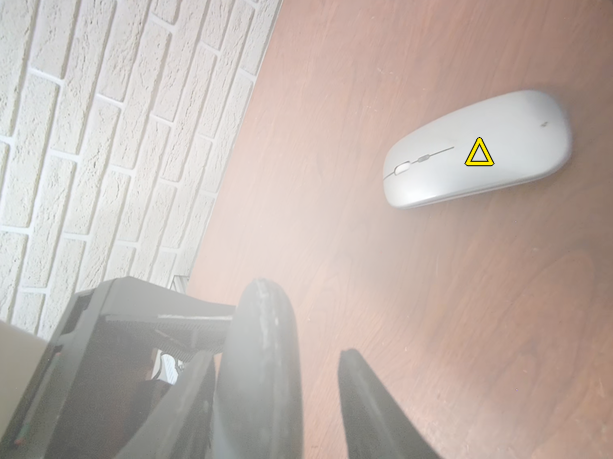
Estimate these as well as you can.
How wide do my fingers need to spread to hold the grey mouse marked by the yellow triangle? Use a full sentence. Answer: Edge to edge, the grey mouse marked by the yellow triangle spans 0.059 metres.
